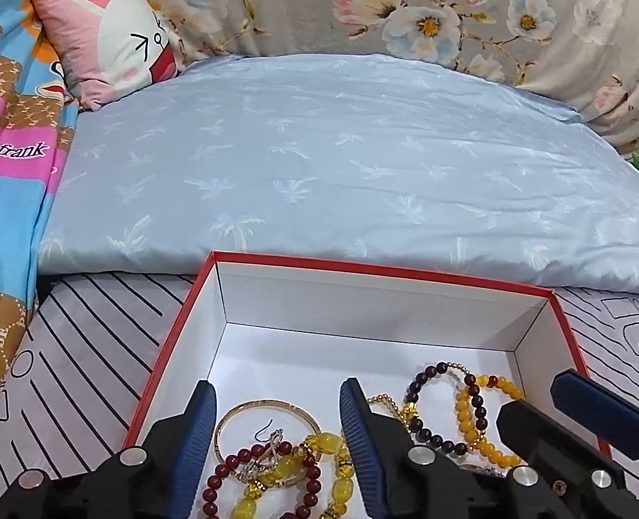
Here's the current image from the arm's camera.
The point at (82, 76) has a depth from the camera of 21.0 in.
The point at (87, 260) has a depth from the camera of 10.0 in.
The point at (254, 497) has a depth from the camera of 6.0 in.
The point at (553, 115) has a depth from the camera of 33.6 in.
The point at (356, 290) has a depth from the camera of 8.6 in.
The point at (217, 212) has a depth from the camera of 11.5 in.
